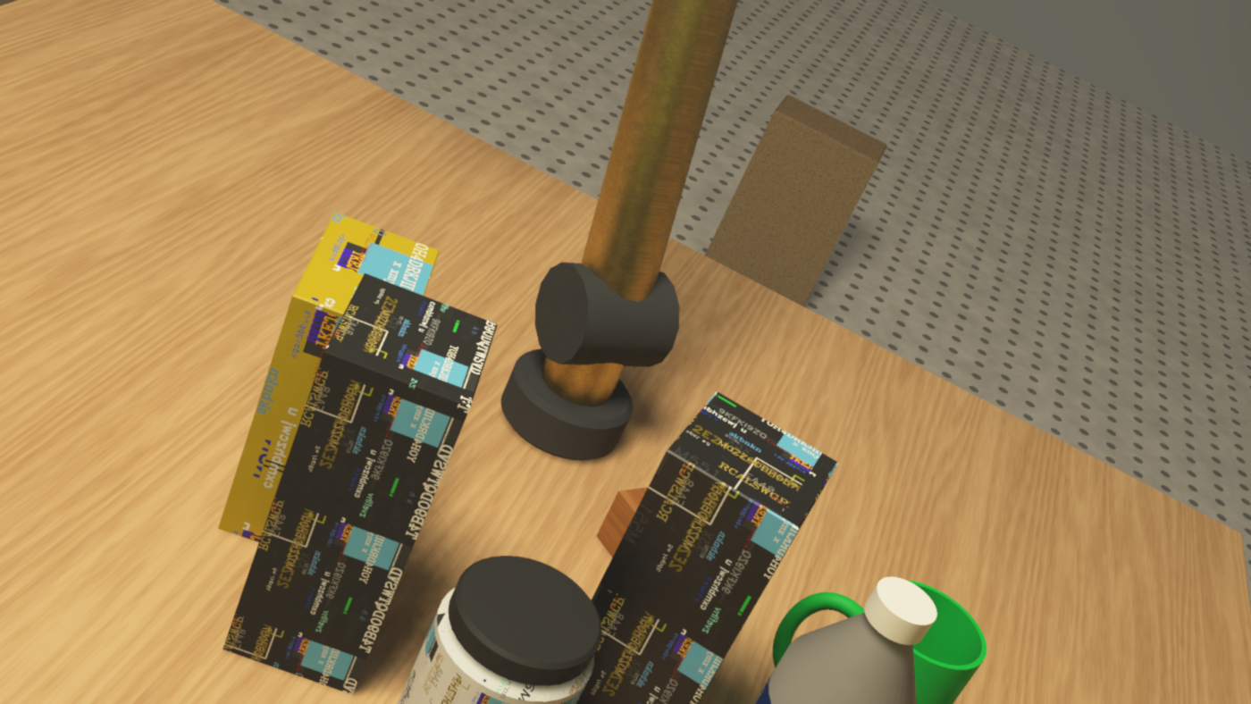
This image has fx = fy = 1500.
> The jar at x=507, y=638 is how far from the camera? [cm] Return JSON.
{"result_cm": 68.2}
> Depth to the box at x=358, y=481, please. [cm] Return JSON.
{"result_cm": 69.5}
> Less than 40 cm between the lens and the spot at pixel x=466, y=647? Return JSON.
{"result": false}
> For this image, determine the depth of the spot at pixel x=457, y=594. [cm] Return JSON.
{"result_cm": 69.5}
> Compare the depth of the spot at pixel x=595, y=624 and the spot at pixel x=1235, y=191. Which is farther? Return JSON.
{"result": "spot at pixel x=1235, y=191"}
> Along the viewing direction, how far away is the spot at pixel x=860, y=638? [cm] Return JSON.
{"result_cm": 68.5}
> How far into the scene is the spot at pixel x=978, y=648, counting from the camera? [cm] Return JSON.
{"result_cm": 82.2}
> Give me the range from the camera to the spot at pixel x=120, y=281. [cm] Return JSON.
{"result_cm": 97.4}
